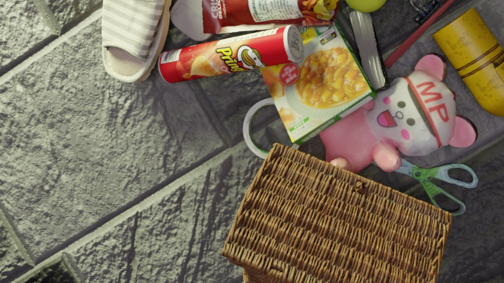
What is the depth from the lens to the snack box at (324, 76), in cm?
77.5
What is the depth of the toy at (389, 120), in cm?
77.1
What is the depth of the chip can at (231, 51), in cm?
79.2
